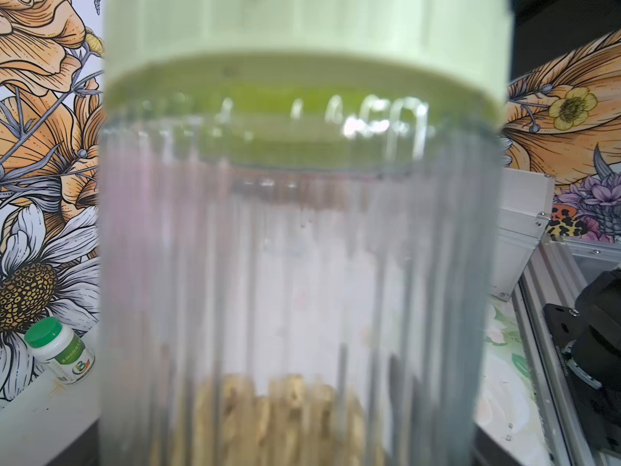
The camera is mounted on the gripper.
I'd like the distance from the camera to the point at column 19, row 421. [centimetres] Somewhere near 35.3 cm.
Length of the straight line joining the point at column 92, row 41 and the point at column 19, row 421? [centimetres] roughly 57.6 cm
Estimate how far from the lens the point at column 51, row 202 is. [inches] Around 15.4 in.
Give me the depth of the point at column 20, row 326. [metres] Approximately 0.378 m.
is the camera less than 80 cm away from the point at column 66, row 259 yes
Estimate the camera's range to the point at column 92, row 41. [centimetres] It's 40.6 cm away.
